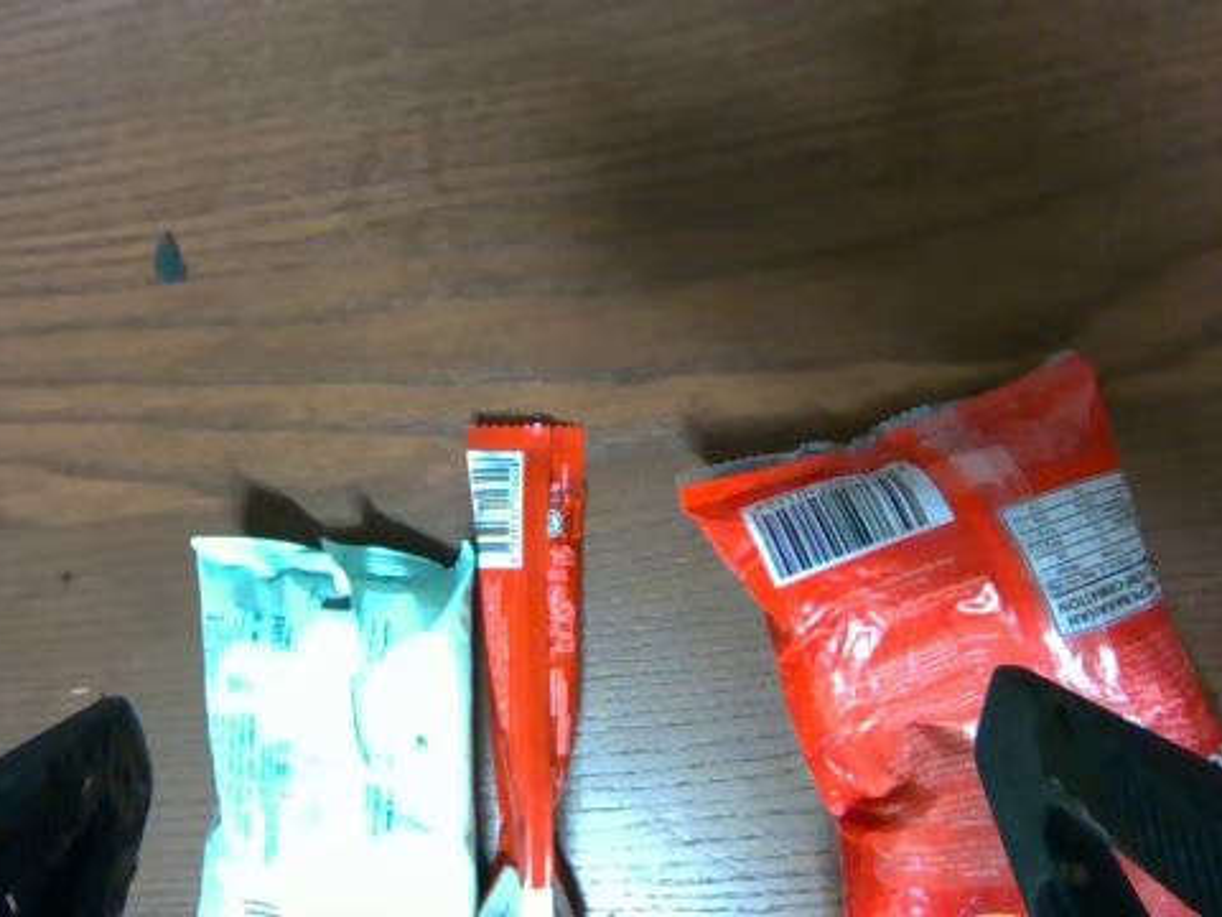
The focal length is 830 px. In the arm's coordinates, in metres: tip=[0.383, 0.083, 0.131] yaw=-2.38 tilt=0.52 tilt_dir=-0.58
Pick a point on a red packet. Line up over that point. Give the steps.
Red packet: pixel (525, 457)
Where the gripper would land: (610, 616)
Error right in the picture ≈ -0.023 m
Error up in the picture ≈ 0.044 m
Picture right, in the arm's axes = (cos(yaw), sin(yaw)) = (cos(-2.38), sin(-2.38)) = (-0.724, -0.690)
Picture up, in the arm's axes = (-sin(yaw), cos(yaw)) = (0.690, -0.724)
Move = error right × picture right + error up × picture up = -0.023 × (-0.724, -0.690) + 0.044 × (0.690, -0.724) = (0.047, -0.016) m
Target = tip + move = (0.383, 0.083) + (0.047, -0.016) = (0.430, 0.067) m
Length of the move = √(0.047² + (-0.016)²) = 0.050 m
Lined up before the move (within 0.02 m)? 0.050 ≥ 0.02, so no
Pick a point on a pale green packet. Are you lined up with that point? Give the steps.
Pale green packet: pixel (337, 620)
Where the gripper would land: (610, 616)
Error right in the picture ≈ -0.071 m
Error up in the picture ≈ 0.000 m
Picture right, in the arm's axes = (cos(yaw), sin(yaw)) = (cos(-2.38), sin(-2.38)) = (-0.724, -0.690)
Picture up, in the arm's axes = (-sin(yaw), cos(yaw)) = (0.690, -0.724)
Move = error right × picture right + error up × picture up = -0.071 × (-0.724, -0.690) + 0.000 × (0.690, -0.724) = (0.051, 0.049) m
Target = tip + move = (0.383, 0.083) + (0.051, 0.049) = (0.434, 0.132) m
Length of the move = √(0.051² + 0.049²) = 0.071 m
Lined up (within 0.02 m)? 0.071 ≥ 0.02, so no
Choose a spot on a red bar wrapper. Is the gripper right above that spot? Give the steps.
Red bar wrapper: pixel (933, 546)
Where the gripper would land: (610, 616)
Error right in the picture ≈ 0.076 m
Error up in the picture ≈ 0.022 m
Picture right, in the arm's axes = (cos(yaw), sin(yaw)) = (cos(-2.38), sin(-2.38)) = (-0.724, -0.690)
Picture up, in the arm's axes = (-sin(yaw), cos(yaw)) = (0.690, -0.724)
Move = error right × picture right + error up × picture up = 0.076 × (-0.724, -0.690) + 0.022 × (0.690, -0.724) = (-0.040, -0.068) m
Target = tip + move = (0.383, 0.083) + (-0.040, -0.068) = (0.343, 0.015) m
Length of the move = √((-0.040)² + (-0.068)²) = 0.079 m
Lined up (within 0.02 m)? 0.079 ≥ 0.02, so no
